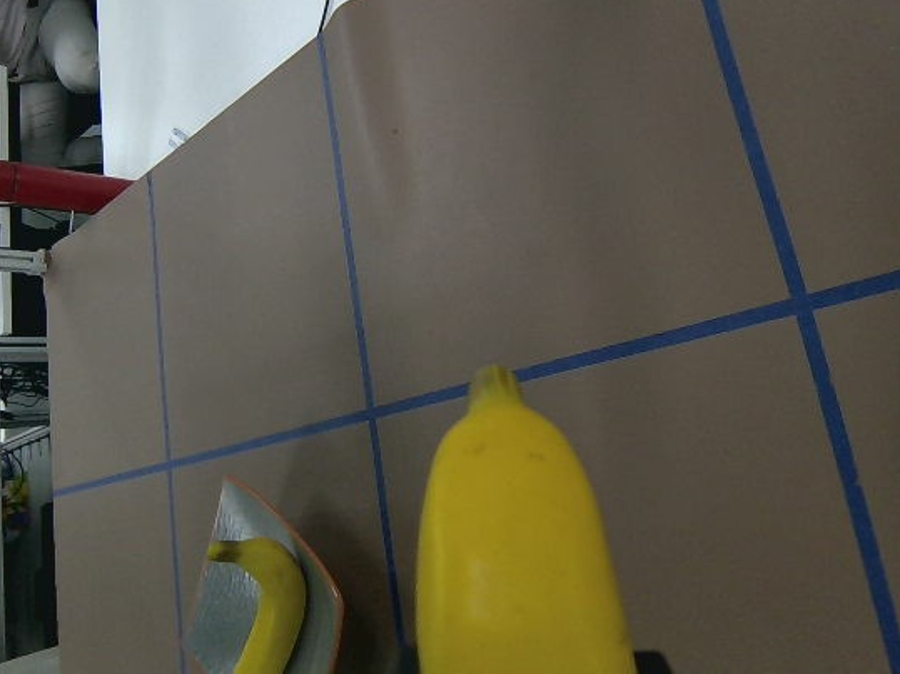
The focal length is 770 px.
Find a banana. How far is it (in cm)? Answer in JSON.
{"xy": [520, 598], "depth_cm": 12.6}
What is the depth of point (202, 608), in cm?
78.2
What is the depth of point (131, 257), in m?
1.09
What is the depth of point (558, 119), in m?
0.59
